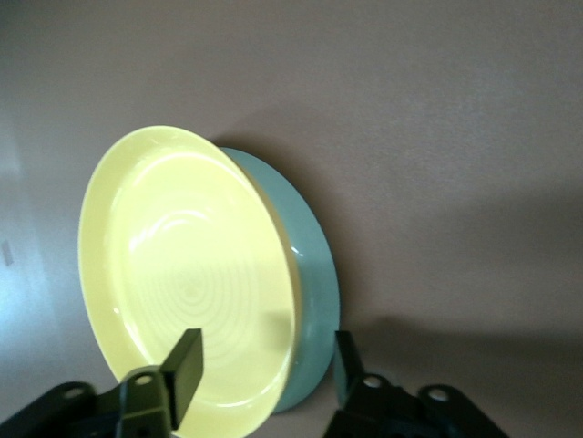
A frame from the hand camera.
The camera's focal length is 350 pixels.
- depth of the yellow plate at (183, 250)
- 22.5cm.
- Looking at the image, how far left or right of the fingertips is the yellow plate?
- 5.9cm to the left.
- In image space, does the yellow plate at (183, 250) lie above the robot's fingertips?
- Yes.
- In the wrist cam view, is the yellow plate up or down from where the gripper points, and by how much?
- 3.3cm up.
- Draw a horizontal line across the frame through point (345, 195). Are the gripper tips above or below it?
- Below.
